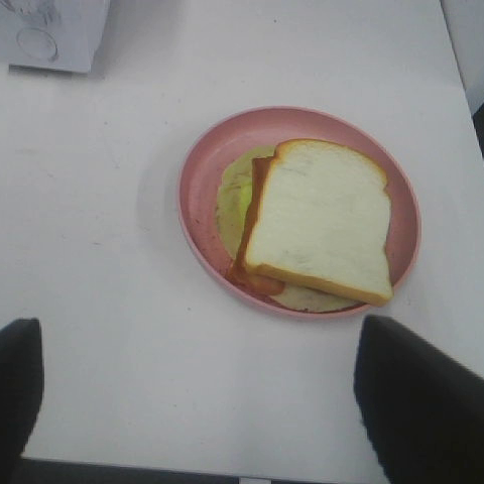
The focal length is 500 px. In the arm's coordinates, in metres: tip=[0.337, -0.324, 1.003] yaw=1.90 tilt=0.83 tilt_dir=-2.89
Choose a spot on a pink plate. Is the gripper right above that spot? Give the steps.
Pink plate: pixel (201, 193)
Where the gripper would land: (160, 433)
Error right in the picture ≈ 0.031 m
Error up in the picture ≈ 0.198 m
Picture right, in the arm's axes = (cos(yaw), sin(yaw)) = (cos(1.90), sin(1.90)) = (-0.323, 0.946)
Picture up, in the arm's axes = (-sin(yaw), cos(yaw)) = (-0.946, -0.323)
Move = error right * picture right + error up * picture up = 0.031 * (-0.323, 0.946) + 0.198 * (-0.946, -0.323) = (-0.197, -0.035) m
Target = tip + move = (0.337, -0.324) + (-0.197, -0.035) = (0.140, -0.359) m
Distance to move = sqrt((-0.197)^2 + (-0.035)^2) = 0.200 m
Lined up (within 0.02 m)? 0.200 >= 0.02, so no
